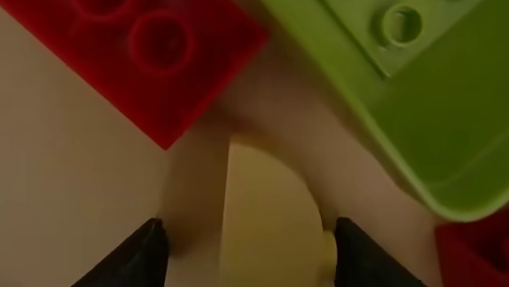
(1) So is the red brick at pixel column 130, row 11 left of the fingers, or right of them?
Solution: left
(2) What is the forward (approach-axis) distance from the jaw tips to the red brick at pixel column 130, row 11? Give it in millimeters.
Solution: 6 millimeters
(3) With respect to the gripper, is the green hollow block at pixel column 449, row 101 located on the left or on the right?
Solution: right
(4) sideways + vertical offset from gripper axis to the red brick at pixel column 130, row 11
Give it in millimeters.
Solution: left 25 millimeters, then up 59 millimeters
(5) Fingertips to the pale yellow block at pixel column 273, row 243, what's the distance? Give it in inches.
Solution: 0.7 inches
